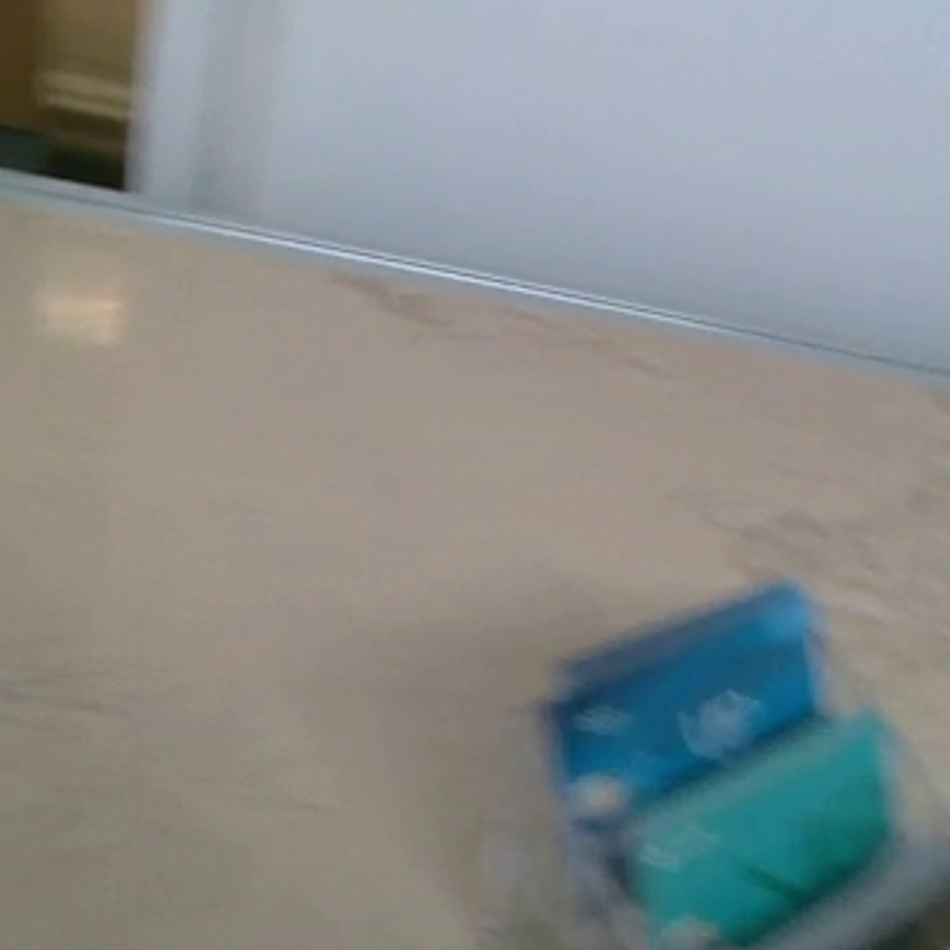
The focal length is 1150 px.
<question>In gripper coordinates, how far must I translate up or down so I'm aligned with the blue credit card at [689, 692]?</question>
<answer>108 mm down</answer>
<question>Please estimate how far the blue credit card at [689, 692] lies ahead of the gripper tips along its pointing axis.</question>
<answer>159 mm</answer>
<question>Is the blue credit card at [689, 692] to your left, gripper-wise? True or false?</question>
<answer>False</answer>
